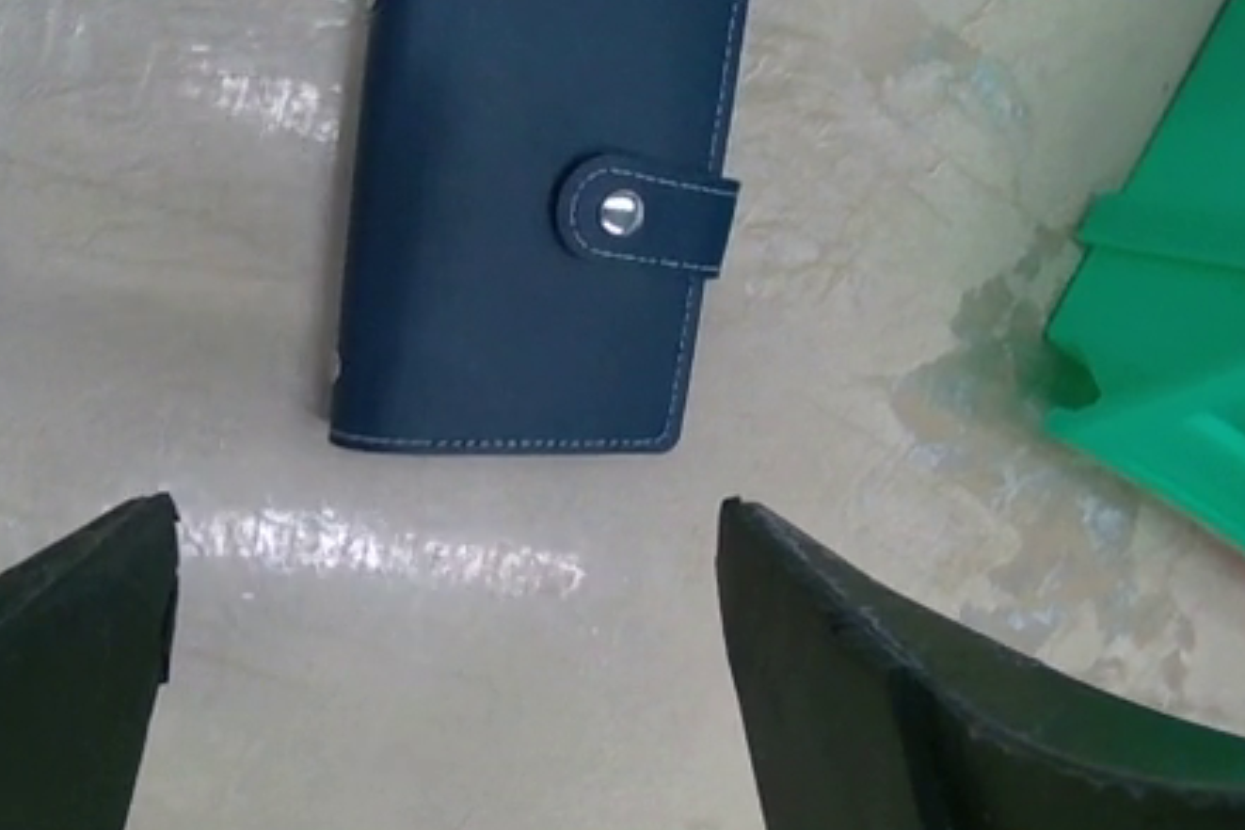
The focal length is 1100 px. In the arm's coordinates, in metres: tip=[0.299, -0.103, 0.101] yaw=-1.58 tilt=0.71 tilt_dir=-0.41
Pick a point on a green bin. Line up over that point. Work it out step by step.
Green bin: at (1223, 317)
Spot straight below the gripper: (336, 394)
Gap right in the image ≈ 0.190 m
Gap up in the image ≈ 0.012 m
Image right, in the arm's axes = (cos(yaw), sin(yaw)) = (cos(-1.58), sin(-1.58)) = (-0.009, -1.000)
Image up, in the arm's axes = (-sin(yaw), cos(yaw)) = (1.000, -0.009)
Move = gap right × image right + gap up × image up = 0.190 × (-0.009, -1.000) + 0.012 × (1.000, -0.009) = (0.010, -0.190) m
New position = tip + move = (0.299, -0.103) + (0.010, -0.190) = (0.309, -0.293) m
Distance to move = √(0.010² + (-0.190)²) = 0.190 m
Lined up already (within 0.02 m)? 0.190 ≥ 0.02, so no
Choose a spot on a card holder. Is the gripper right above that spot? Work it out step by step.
Card holder: at (546, 201)
Spot straight below the gripper: (336, 394)
Gap right in the image ≈ 0.041 m
Gap up in the image ≈ 0.037 m
Image right, in the arm's axes = (cos(yaw), sin(yaw)) = (cos(-1.58), sin(-1.58)) = (-0.009, -1.000)
Image up, in the arm's axes = (-sin(yaw), cos(yaw)) = (1.000, -0.009)
Move = gap right × image right + gap up × image up = 0.041 × (-0.009, -1.000) + 0.037 × (1.000, -0.009) = (0.037, -0.041) m
New position = tip + move = (0.299, -0.103) + (0.037, -0.041) = (0.336, -0.144) m
Distance to move = √(0.037² + (-0.041)²) = 0.055 m
Lined up (within 0.02 m)? 0.055 ≥ 0.02, so no
